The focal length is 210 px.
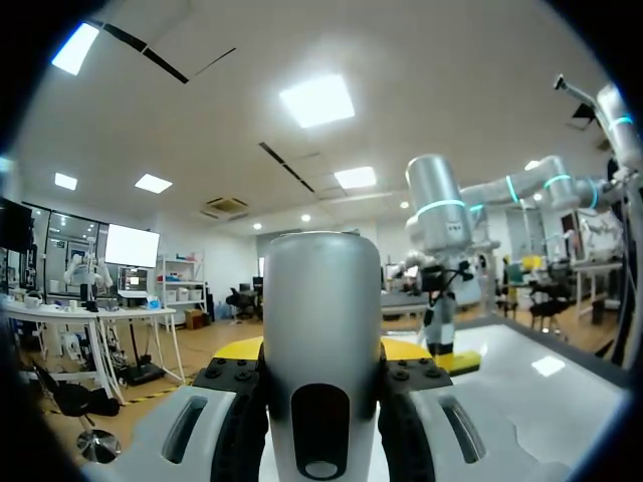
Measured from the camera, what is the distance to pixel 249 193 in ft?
12.043

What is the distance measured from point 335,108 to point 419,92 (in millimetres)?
887

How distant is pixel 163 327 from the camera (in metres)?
3.195

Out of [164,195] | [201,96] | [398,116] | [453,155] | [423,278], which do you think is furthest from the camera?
[164,195]

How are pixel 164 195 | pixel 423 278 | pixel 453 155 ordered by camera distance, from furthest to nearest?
1. pixel 164 195
2. pixel 453 155
3. pixel 423 278

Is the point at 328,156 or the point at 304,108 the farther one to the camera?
the point at 328,156

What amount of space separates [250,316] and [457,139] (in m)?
5.691

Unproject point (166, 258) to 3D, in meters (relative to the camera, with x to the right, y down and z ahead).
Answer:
(-3.280, 0.203, 3.458)

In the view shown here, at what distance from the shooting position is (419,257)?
1608mm

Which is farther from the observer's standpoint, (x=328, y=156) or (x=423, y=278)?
(x=328, y=156)

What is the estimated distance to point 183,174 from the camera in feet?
8.574

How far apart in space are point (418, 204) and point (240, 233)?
5953 millimetres

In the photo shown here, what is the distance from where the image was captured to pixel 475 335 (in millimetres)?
516

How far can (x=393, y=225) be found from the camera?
4.912 metres

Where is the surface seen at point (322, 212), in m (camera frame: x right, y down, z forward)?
(-0.105, -0.832, 4.836)

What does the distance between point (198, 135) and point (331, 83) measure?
63.77 inches

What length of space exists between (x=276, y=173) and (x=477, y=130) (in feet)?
9.833

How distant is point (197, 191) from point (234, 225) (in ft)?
6.322

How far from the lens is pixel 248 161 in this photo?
8.729 ft

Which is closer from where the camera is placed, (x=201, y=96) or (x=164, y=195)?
(x=201, y=96)

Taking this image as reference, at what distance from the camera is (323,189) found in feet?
12.491

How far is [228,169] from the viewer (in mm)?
2769

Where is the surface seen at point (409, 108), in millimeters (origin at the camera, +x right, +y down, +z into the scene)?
(893, -1509, 1809)
